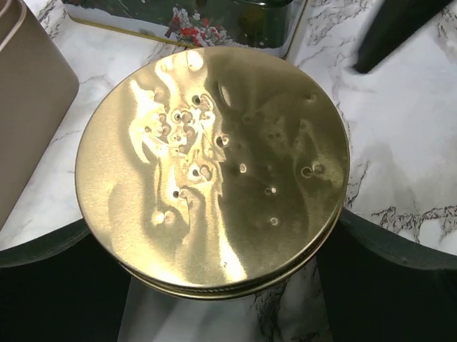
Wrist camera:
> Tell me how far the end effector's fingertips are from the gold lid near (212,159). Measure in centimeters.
About 6.3 centimeters
